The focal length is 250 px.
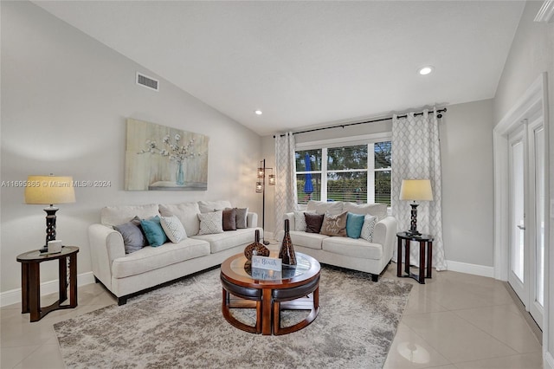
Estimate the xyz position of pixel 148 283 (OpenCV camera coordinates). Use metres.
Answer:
(-1.44, 1.11, 2.76)

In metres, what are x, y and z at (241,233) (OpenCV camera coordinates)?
(-0.58, 0.80, 4.04)

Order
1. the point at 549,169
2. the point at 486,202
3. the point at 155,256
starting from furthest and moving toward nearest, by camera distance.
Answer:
1. the point at 486,202
2. the point at 155,256
3. the point at 549,169

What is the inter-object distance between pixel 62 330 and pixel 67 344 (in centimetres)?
28

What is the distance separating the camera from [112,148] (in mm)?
3393

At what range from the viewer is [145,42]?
3.16 meters

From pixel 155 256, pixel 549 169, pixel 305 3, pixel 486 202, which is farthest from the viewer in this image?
pixel 486 202

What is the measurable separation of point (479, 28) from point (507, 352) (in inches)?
113

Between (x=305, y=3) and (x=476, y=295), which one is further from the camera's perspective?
(x=476, y=295)

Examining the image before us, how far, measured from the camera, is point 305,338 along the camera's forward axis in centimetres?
201

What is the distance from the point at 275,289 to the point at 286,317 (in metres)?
0.50

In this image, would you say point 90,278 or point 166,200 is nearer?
point 90,278

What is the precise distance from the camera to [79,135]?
3.07 meters

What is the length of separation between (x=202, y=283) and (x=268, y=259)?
1.32 m

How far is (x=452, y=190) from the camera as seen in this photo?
3711mm

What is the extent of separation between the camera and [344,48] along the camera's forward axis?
282cm

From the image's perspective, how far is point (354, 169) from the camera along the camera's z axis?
4738 mm

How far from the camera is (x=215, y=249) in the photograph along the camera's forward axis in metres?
3.54

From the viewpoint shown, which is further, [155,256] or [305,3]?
[155,256]

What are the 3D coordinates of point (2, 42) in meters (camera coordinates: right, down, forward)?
(-2.80, -1.45, 2.50)

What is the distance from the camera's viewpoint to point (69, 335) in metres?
2.03

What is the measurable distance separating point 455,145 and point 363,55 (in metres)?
2.07

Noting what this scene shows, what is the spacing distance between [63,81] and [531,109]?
4.95m
